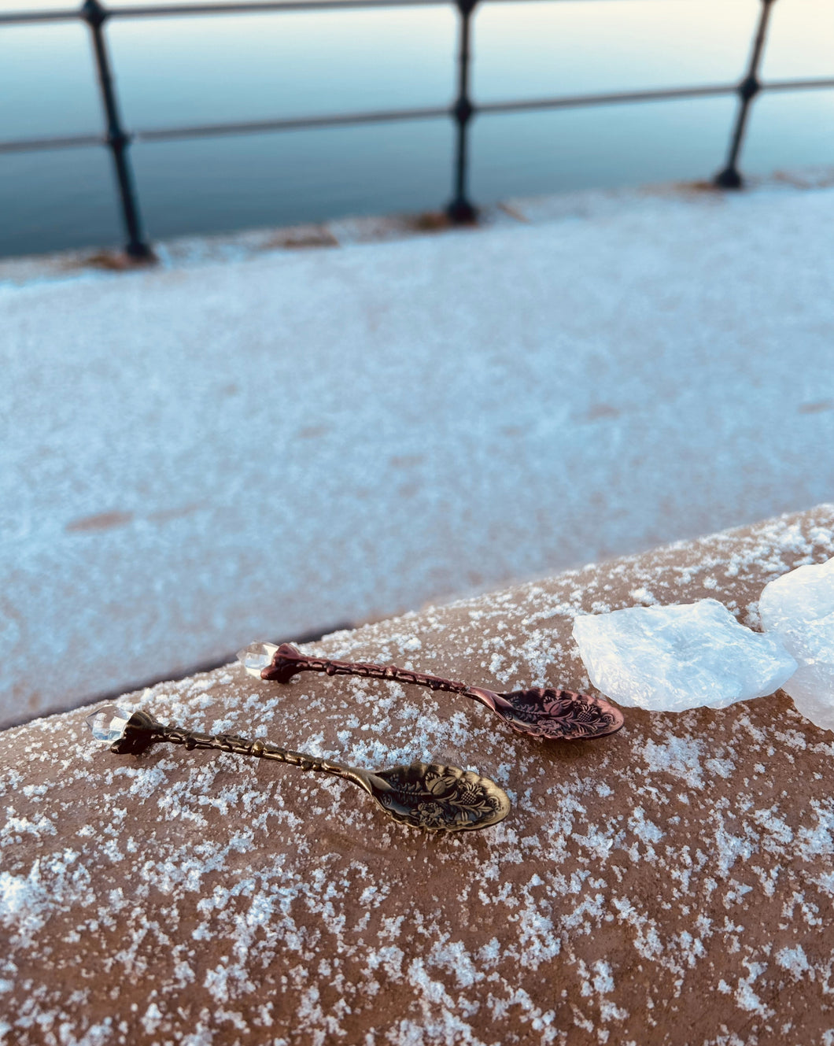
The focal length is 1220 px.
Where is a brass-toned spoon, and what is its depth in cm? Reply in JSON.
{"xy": [385, 787], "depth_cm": 30.6}
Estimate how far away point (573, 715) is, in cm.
32.5
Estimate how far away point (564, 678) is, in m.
0.346
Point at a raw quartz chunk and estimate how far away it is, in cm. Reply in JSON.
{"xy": [678, 656], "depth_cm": 33.6}
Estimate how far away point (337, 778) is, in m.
0.314
